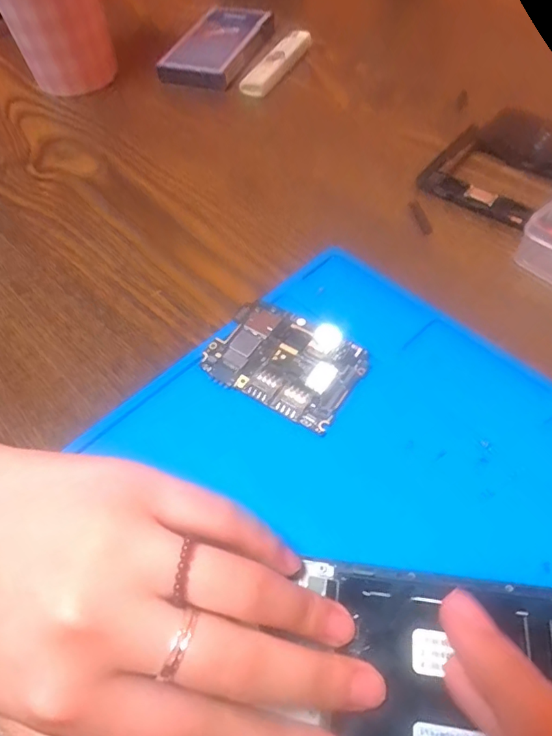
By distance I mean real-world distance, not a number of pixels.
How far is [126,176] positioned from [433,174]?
0.619 feet

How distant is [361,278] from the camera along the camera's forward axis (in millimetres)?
257

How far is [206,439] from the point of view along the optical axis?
0.210m

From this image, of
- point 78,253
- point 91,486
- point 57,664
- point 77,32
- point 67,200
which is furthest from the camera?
point 77,32

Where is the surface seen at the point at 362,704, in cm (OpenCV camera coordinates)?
(2.6, 10.0, 14.7)

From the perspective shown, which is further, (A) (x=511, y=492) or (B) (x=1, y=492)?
(A) (x=511, y=492)

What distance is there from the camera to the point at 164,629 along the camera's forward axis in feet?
0.422

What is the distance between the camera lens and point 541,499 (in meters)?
0.188

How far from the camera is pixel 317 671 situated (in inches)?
5.57

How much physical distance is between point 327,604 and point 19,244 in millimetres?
258

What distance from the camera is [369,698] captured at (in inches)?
5.84

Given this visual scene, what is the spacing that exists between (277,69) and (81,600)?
374mm

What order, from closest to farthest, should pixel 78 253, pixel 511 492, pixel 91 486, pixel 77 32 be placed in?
pixel 91 486, pixel 511 492, pixel 78 253, pixel 77 32

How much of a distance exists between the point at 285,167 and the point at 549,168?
15.5cm

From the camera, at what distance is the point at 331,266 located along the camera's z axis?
0.856 ft

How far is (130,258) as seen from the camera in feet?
0.913

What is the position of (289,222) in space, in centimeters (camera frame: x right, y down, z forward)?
(0.8, -8.4, 29.0)

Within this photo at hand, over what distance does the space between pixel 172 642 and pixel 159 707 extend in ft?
0.056

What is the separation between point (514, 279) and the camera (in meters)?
0.252

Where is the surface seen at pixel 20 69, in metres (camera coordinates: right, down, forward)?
(-0.224, -0.261, 0.443)

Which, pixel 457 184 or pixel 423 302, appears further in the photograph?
pixel 457 184

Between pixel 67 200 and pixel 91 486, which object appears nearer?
pixel 91 486
